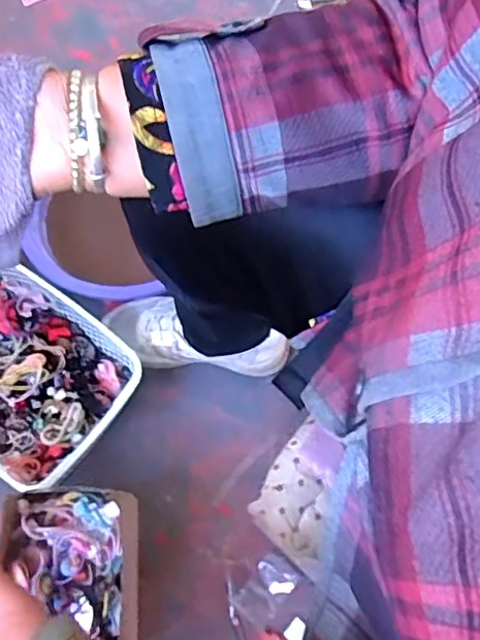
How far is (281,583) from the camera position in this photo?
2.297 feet

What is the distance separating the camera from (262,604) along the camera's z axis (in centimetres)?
70.8

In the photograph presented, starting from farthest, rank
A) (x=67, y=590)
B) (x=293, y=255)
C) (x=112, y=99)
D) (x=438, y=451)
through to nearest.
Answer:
(x=67, y=590) → (x=293, y=255) → (x=112, y=99) → (x=438, y=451)

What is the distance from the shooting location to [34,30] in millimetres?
1008

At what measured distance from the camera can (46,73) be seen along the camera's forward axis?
11.17 inches

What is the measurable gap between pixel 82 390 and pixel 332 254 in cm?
45.6

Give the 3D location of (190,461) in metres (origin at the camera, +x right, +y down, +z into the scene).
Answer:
(-0.065, 0.169, 0.764)

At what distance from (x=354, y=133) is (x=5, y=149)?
7.22 inches

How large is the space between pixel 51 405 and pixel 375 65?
22.10 inches

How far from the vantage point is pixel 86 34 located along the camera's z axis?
987mm

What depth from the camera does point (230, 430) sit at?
2.543 feet

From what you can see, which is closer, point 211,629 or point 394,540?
point 394,540

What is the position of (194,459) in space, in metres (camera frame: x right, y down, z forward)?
(-0.060, 0.167, 0.765)

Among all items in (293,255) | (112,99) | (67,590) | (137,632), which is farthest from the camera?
(137,632)

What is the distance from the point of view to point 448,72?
0.850 feet

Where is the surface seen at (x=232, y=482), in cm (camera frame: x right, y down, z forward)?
(-1.3, 18.6, 73.8)

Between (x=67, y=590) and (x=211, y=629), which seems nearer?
(x=67, y=590)

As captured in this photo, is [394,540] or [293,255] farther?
[293,255]

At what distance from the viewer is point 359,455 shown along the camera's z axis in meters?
0.327

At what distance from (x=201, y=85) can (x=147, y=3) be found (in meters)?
0.892

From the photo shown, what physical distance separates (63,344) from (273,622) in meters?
0.395

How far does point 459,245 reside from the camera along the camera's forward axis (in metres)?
0.225

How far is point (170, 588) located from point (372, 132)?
59.0cm
